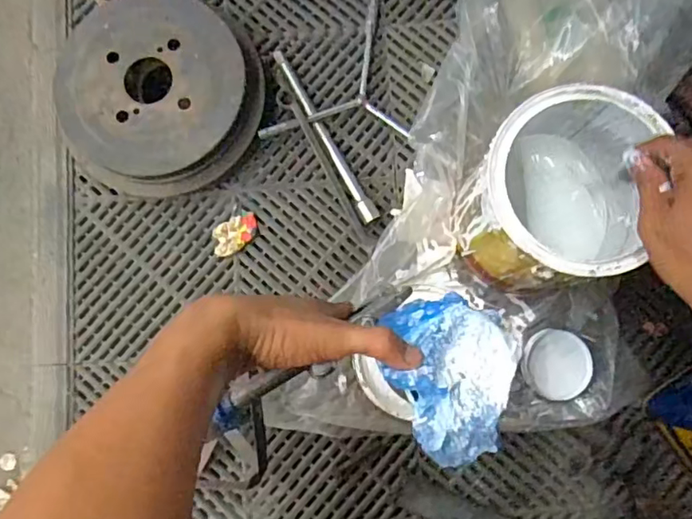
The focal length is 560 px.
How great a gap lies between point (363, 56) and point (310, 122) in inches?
4.31

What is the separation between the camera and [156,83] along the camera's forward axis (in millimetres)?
628

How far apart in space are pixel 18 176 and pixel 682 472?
2.795 feet

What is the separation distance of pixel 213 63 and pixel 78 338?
35.8 centimetres

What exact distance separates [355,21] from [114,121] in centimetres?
31.6

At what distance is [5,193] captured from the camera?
70.3cm

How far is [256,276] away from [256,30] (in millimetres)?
312

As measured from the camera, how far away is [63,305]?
2.210 ft

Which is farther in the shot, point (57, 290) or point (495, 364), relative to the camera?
point (57, 290)

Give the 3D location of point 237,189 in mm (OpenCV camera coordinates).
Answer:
(-132, -86, 684)

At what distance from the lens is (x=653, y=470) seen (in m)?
0.621

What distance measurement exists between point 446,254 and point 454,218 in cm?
4.4

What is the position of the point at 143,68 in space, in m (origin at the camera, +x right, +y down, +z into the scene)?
(-0.227, -0.214, 0.629)

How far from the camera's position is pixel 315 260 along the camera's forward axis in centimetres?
67.2

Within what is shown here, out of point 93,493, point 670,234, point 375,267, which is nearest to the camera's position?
point 93,493

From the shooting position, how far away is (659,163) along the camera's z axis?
392 millimetres

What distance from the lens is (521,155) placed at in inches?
24.72

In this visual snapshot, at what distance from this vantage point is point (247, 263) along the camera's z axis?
0.674 meters

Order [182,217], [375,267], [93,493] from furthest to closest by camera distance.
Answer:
[182,217] → [375,267] → [93,493]

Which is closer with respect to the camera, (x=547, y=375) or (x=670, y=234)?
(x=670, y=234)

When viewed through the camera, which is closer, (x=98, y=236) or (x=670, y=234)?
(x=670, y=234)

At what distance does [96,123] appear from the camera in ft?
2.040

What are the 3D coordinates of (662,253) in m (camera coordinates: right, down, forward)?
(0.211, -0.004, 0.373)
